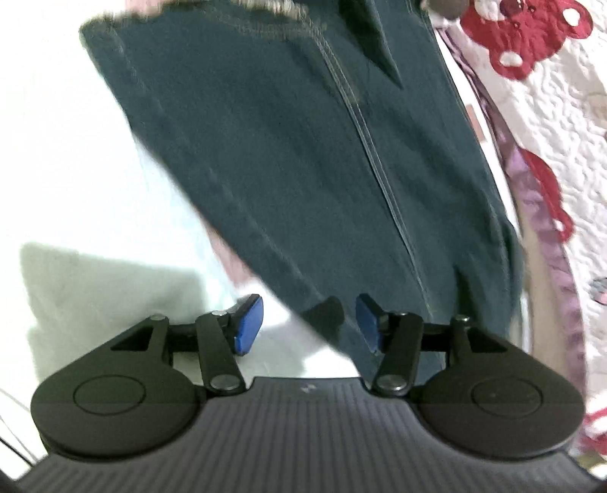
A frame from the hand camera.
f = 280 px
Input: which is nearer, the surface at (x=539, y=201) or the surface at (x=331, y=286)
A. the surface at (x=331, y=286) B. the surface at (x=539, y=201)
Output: A
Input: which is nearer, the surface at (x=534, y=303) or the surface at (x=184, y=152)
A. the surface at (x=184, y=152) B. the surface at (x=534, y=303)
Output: A
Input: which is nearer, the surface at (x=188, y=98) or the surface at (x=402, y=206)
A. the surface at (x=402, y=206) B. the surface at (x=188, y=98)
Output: B
